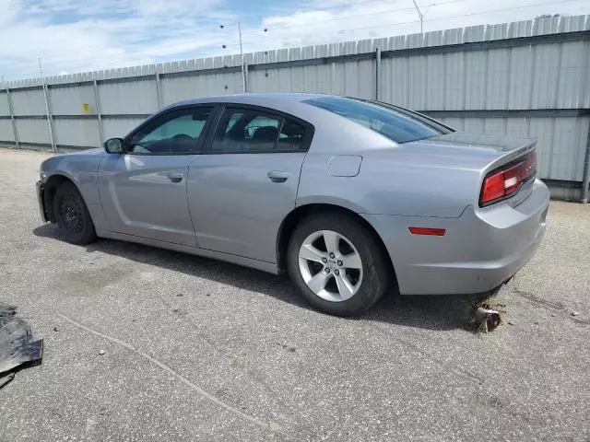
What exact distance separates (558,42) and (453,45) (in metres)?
1.51

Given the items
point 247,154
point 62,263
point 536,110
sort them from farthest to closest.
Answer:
point 536,110 > point 62,263 > point 247,154

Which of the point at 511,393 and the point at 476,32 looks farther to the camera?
the point at 476,32

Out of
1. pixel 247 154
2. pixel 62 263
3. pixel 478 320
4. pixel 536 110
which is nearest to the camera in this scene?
pixel 478 320

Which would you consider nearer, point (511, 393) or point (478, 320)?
point (511, 393)

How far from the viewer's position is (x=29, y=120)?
57.8 ft

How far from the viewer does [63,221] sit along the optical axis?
5.52 m

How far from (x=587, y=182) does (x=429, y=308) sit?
193 inches

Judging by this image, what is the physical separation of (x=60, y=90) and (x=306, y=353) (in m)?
15.7

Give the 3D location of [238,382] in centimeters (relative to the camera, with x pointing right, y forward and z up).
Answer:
(-31, 274, -89)

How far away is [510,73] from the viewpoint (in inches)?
297

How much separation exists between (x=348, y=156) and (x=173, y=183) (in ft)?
5.35

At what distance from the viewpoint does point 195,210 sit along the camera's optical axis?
4.10 metres

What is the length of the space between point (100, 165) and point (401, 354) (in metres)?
3.41

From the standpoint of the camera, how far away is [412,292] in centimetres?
324

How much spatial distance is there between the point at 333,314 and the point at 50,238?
3.84 m

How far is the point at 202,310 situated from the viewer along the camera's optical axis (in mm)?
3695

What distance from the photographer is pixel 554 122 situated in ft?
24.1

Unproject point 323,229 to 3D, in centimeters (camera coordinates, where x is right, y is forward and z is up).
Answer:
(19, 345, -6)

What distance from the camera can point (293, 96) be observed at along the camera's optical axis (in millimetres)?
4023

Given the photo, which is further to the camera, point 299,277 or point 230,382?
point 299,277

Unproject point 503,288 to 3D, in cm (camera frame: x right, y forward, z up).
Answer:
(165, 394, -53)

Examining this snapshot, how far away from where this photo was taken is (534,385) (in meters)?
2.66
